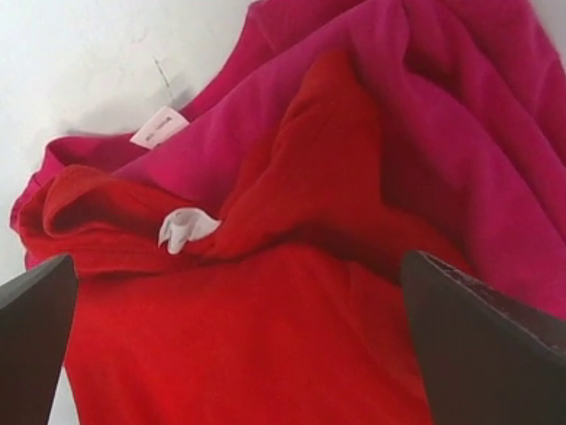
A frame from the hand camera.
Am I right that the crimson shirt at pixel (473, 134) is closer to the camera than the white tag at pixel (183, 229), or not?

yes

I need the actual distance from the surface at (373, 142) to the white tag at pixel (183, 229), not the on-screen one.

8.1 cm

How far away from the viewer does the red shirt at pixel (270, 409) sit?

20.4 cm

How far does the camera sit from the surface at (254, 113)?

20.9 cm

